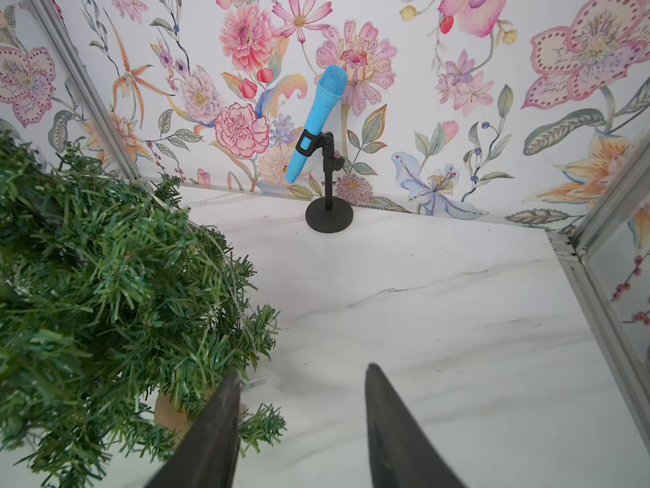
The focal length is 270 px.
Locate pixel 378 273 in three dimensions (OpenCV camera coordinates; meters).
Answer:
(0.099, 0.052, 0.537)

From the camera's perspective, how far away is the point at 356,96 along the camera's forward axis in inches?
21.10

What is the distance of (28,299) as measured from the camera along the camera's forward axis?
0.13 m

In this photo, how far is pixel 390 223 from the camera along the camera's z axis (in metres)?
0.63

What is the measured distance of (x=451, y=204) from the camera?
640mm

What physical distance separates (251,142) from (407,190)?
1.282 ft

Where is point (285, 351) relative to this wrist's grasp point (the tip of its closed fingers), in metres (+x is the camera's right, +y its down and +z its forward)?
(-0.056, 0.111, 0.340)

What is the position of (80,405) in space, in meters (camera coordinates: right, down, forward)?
(-0.138, 0.085, 0.143)

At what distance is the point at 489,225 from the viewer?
0.62 metres

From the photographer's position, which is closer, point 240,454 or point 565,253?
point 240,454

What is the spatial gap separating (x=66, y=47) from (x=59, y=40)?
0.02m

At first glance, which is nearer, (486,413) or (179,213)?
(179,213)

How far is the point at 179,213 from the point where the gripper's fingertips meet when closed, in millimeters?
125

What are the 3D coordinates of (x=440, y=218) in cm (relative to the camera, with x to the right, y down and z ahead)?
(25.7, -5.6, 63.9)

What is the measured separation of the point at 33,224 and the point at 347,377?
1.268 feet

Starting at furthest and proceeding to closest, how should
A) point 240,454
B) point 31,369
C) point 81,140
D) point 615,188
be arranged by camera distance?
point 81,140, point 615,188, point 240,454, point 31,369

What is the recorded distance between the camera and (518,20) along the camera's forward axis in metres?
0.42

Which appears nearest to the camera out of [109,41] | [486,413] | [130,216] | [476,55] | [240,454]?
[130,216]

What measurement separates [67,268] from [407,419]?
19.4 cm

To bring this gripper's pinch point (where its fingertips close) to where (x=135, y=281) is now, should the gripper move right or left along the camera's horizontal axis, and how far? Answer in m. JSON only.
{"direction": "left", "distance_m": 0.095}

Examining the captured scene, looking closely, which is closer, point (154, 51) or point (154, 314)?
point (154, 314)

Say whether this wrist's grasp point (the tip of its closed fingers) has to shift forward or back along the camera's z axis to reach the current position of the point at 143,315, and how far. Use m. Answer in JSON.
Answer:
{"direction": "forward", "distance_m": 0.063}

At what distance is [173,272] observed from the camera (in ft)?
0.54

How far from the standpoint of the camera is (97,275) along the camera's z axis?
14.4cm

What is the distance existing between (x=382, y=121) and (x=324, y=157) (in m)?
0.14

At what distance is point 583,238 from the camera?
596 mm

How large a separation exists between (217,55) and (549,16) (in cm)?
56.8
